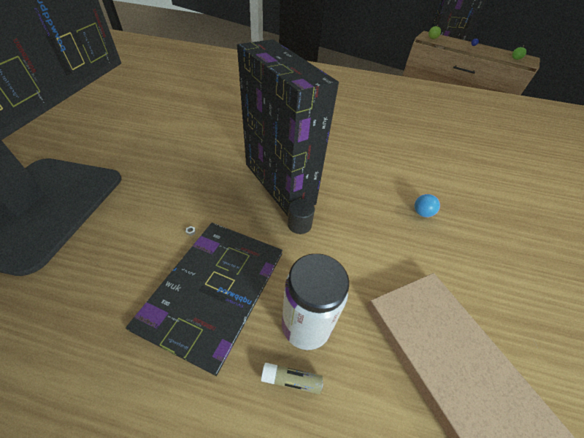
Could you work out the distance between the battery located at [292, 378] and point [526, 366]? Roughly is fine. Reply in plain English. -> Just about 11 in.
Could you work out the distance between the book located at [207, 297] and the cylinder located at [301, 216]? Roughly is fine. Reply in plain English. -> Just about 7 in.
Could you work out the distance between the ball located at [427, 205] and point [208, 200]? Roughly is fine. Reply in plain English. -> Just about 15 in.
